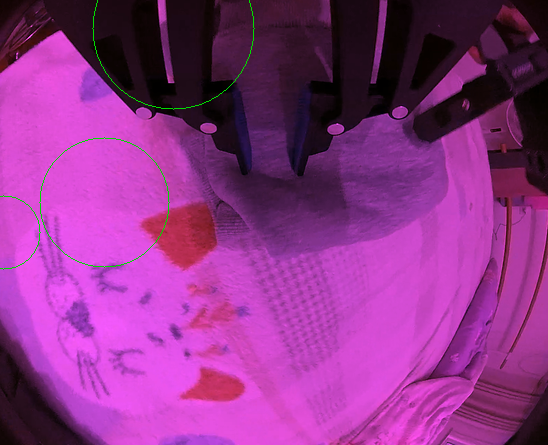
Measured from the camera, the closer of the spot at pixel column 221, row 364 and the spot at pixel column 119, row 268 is the spot at pixel column 119, row 268.
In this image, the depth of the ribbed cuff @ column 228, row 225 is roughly 130 mm.
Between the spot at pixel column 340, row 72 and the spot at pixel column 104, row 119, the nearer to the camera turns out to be the spot at pixel column 340, row 72.
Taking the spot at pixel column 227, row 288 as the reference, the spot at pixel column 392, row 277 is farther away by 80 mm.
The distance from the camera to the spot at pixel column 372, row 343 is 212 mm.
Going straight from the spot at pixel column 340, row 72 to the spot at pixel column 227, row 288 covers 133 mm.
